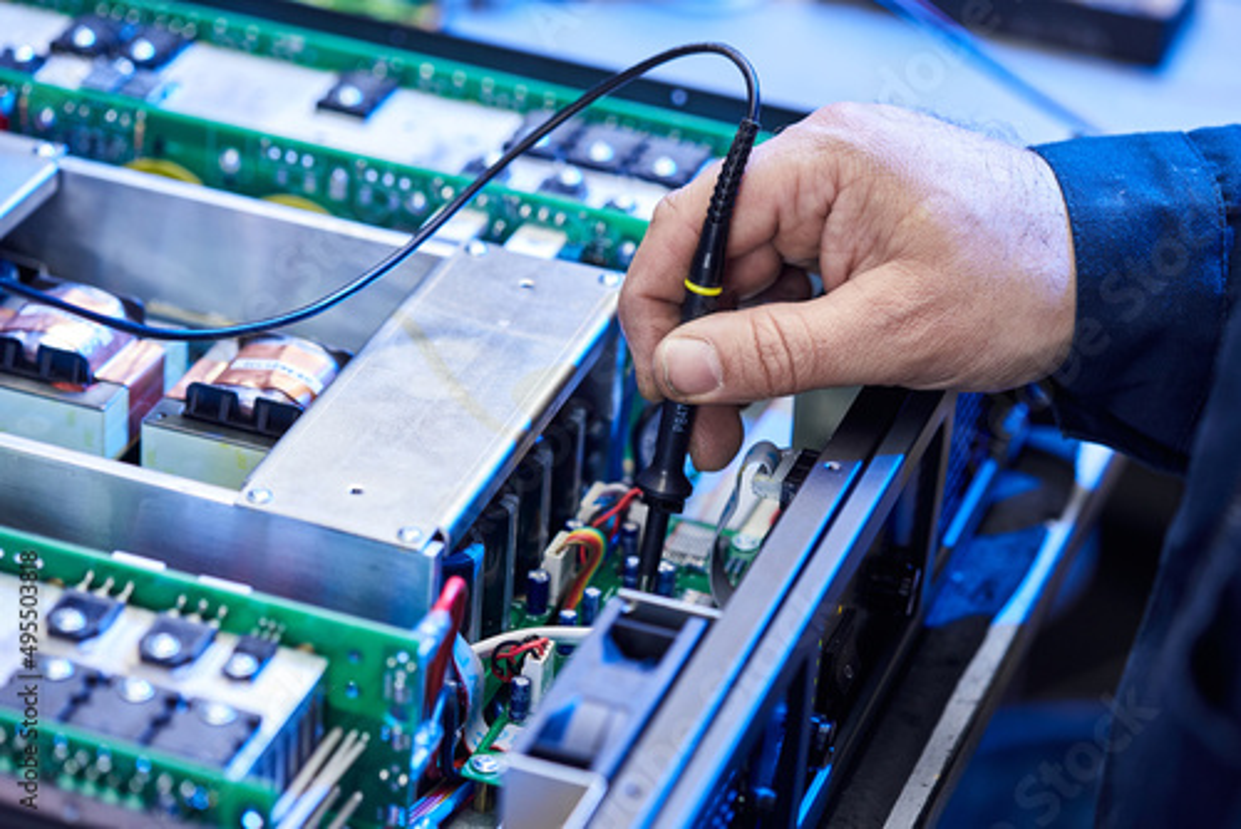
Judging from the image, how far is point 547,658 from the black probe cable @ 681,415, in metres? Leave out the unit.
0.077
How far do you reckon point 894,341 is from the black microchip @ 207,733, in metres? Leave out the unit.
0.212
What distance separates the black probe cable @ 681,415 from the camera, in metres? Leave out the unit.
0.656
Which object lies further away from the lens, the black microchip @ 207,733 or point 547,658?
point 547,658
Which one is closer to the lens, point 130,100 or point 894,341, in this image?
point 894,341
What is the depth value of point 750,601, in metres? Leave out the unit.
0.571
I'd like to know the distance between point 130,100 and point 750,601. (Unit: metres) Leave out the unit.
0.317
